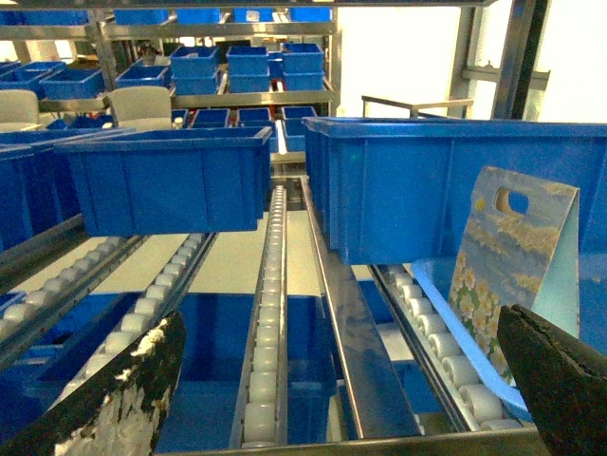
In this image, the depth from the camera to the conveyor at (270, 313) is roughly 16 inches.
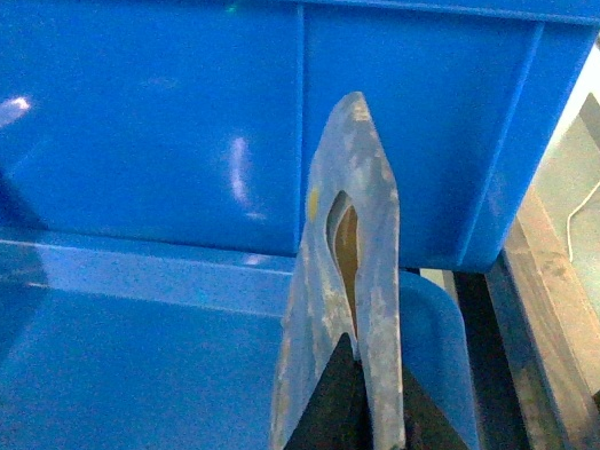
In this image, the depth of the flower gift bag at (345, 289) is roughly 4 inches.
